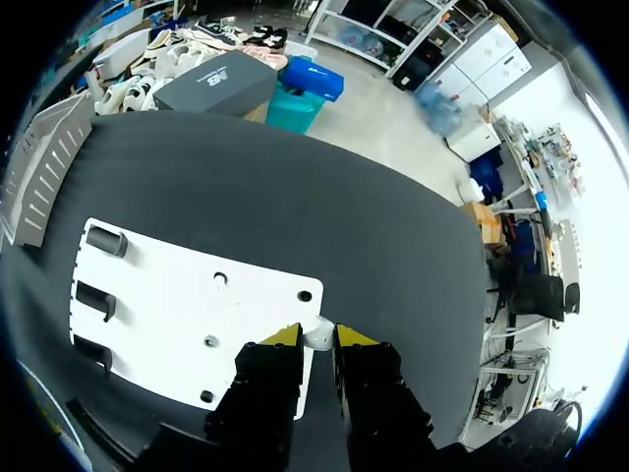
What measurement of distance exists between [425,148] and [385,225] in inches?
77.49

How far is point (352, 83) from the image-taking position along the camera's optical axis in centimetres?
162.6

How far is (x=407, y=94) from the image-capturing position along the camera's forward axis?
2.00 meters

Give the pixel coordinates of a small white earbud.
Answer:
[317,334]

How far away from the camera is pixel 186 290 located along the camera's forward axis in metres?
0.16

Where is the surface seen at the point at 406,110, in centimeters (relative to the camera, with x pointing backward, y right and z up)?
(-181.9, 98.7, 154.1)

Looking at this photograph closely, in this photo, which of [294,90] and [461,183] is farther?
[461,183]

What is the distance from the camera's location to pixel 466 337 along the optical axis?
282 millimetres

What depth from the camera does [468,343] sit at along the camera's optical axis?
281mm

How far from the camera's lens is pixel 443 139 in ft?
6.37

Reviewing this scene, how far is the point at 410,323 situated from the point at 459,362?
0.17 m

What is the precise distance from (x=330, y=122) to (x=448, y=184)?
4.187 feet

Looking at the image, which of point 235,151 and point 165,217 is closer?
point 165,217

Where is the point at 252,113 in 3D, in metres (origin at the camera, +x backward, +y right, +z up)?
(-0.561, -0.222, 0.444)

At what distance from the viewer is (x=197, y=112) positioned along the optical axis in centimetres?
20.9

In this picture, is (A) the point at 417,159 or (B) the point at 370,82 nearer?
(A) the point at 417,159

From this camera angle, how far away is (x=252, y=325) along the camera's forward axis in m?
0.17

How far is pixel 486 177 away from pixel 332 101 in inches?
80.06
